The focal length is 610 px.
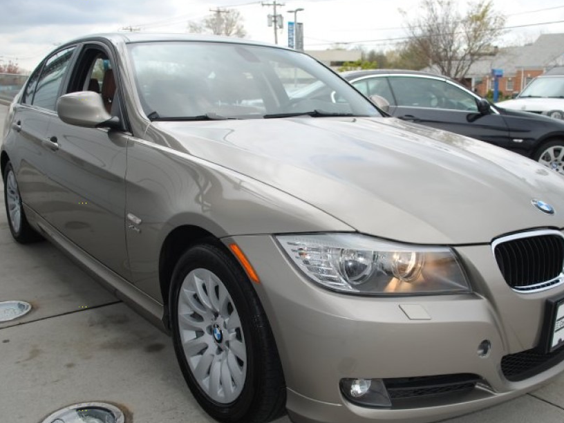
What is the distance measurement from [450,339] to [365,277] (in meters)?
0.34

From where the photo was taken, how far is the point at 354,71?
8.41 metres

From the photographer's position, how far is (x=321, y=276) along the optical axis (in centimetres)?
198

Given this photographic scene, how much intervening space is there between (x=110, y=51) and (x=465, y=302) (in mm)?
2382

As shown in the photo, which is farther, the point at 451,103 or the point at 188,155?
the point at 451,103

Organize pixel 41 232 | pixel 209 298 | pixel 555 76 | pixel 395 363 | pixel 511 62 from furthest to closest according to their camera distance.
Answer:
pixel 511 62
pixel 555 76
pixel 41 232
pixel 209 298
pixel 395 363

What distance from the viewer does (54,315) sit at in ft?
11.9

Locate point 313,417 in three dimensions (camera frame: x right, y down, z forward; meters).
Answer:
(0.11, 0.70, 2.03)

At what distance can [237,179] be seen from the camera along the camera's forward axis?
7.66ft

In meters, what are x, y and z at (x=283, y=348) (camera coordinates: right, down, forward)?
(0.00, 0.46, 2.03)

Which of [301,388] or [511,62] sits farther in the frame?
[511,62]

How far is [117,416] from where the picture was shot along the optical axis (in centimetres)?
257

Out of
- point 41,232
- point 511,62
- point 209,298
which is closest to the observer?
point 209,298

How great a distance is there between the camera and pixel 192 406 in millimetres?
2647

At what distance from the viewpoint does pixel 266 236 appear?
2.10m

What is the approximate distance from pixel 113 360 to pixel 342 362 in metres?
1.58

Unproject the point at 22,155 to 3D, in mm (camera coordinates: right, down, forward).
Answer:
(-1905, -413, 4497)

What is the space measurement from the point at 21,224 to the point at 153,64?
7.74 ft

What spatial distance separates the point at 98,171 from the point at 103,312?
99 cm

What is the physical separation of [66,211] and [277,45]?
1.76m

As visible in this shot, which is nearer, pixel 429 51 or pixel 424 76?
pixel 424 76

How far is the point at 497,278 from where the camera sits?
204 centimetres

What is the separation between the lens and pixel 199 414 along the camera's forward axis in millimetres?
2583
